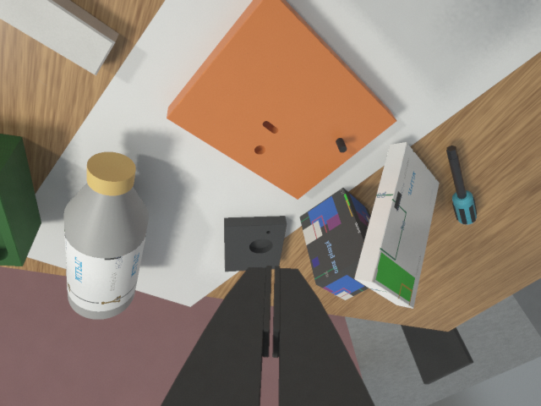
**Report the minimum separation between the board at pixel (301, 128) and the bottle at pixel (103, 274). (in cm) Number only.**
4.1

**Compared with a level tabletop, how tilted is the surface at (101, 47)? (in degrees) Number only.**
0

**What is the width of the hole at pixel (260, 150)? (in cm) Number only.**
0.8

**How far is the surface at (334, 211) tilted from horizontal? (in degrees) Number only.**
90

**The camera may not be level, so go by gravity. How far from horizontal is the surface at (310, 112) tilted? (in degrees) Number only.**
0

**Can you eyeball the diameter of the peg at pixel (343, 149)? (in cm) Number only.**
0.6

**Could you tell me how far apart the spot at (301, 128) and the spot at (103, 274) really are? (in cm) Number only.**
18.7

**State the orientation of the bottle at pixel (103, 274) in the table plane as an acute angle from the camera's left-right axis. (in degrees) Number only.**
70

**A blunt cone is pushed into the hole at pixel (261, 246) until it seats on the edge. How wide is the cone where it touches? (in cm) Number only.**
2.4

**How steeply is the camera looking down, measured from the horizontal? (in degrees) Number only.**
44

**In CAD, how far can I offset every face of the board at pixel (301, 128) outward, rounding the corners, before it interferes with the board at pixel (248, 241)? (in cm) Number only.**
3.6

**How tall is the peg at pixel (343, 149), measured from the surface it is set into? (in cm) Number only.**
1.1

